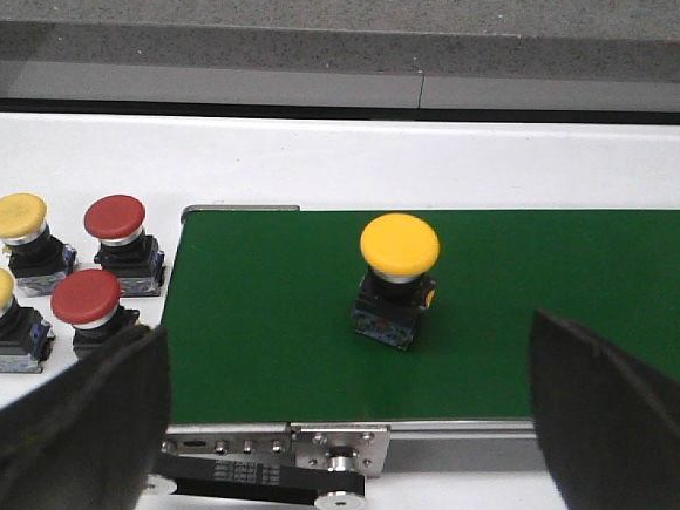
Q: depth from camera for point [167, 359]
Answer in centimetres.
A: 10.8 centimetres
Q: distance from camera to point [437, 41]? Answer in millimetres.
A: 490 millimetres
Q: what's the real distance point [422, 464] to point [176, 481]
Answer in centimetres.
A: 14.1 centimetres
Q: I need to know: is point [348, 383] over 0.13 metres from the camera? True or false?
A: True
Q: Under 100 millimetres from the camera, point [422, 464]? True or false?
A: False
